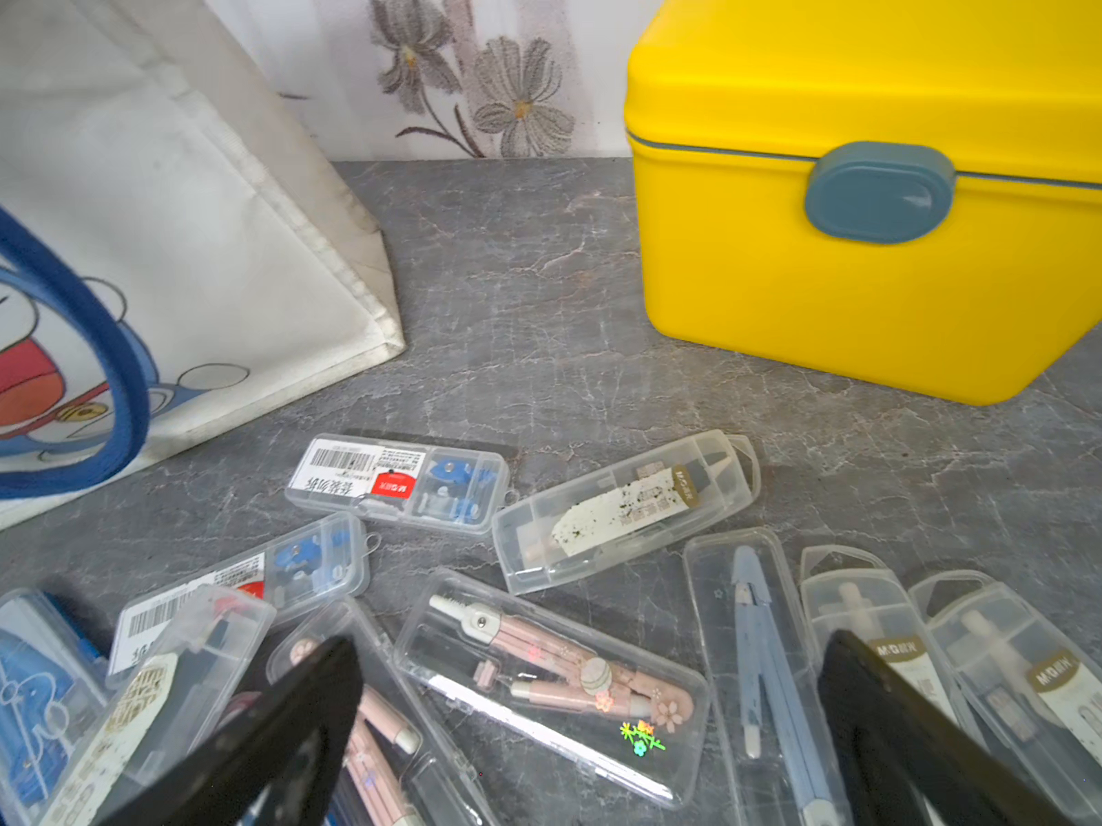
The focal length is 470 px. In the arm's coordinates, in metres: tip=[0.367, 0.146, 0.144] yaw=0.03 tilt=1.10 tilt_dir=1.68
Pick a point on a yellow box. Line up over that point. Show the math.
Yellow box: at (1069, 101)
Where the gripper would land: (631, 718)
Gap right in the image ≈ 0.148 m
Gap up in the image ≈ 0.134 m
Image right, in the arm's axes = (cos(yaw), sin(yaw)) = (cos(0.03), sin(0.03)) = (1.000, 0.030)
Image up, in the arm's axes = (-sin(yaw), cos(yaw)) = (-0.030, 1.000)
Move = gap right × image right + gap up × image up = 0.148 × (1.000, 0.030) + 0.134 × (-0.030, 1.000) = (0.144, 0.138) m
Target = tip + move = (0.367, 0.146) + (0.144, 0.138) = (0.511, 0.284) m
Length of the move = √(0.144² + 0.138²) = 0.199 m
Already lined up (within 0.02 m)? 0.199 ≥ 0.02, so no
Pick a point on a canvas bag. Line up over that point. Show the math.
Canvas bag: at (100, 113)
Where the gripper would land: (631, 718)
Gap right in the image ≈ -0.188 m
Gap up in the image ≈ 0.179 m
Image right, in the arm's axes = (cos(yaw), sin(yaw)) = (cos(0.03), sin(0.03)) = (1.000, 0.030)
Image up, in the arm's axes = (-sin(yaw), cos(yaw)) = (-0.030, 1.000)
Move = gap right × image right + gap up × image up = -0.188 × (1.000, 0.030) + 0.179 × (-0.030, 1.000) = (-0.193, 0.173) m
Target = tip + move = (0.367, 0.146) + (-0.193, 0.173) = (0.174, 0.319) m
Length of the move = √((-0.193)² + 0.173²) = 0.259 m
Already lined up (within 0.02 m)? 0.259 ≥ 0.02, so no
